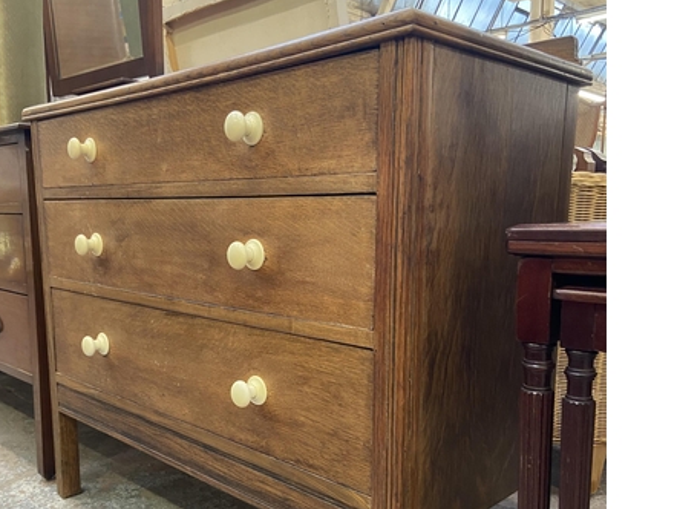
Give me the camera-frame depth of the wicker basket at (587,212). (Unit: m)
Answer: 1.68
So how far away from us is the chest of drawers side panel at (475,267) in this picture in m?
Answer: 1.26
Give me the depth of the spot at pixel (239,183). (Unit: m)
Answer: 1.33
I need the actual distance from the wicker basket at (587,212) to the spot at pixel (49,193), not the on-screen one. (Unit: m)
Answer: 0.92
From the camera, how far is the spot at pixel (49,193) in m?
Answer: 1.76
